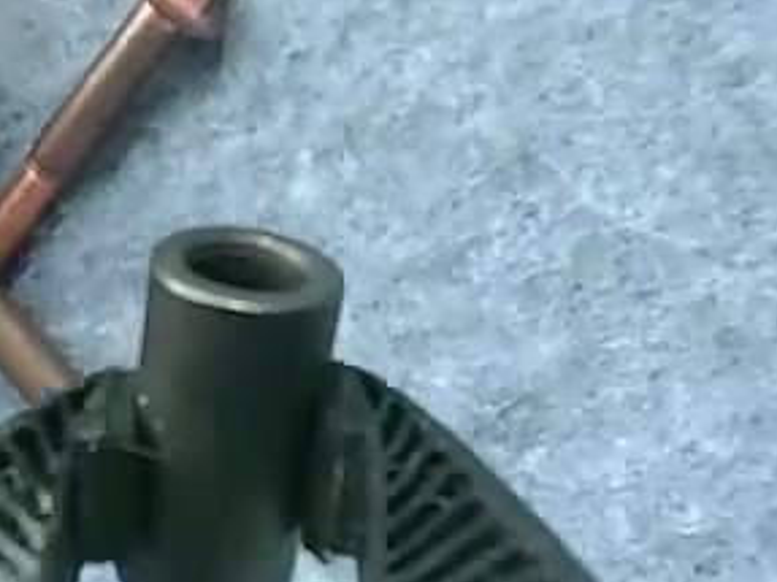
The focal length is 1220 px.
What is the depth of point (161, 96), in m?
0.223
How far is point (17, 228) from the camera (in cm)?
22.5
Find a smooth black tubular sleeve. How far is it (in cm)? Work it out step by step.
Position in the image: (236, 372)
Opposite edges: (140, 413), (309, 441)
Size in pixels = √((309 - 140)² + (441 - 413)²) = 171 px
Actual size ≈ 1.6 cm
Distance from the camera = focal length × actual size / size in pixels = 1220 × 1.6 / 171 = 11.4 cm
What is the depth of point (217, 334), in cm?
10.9
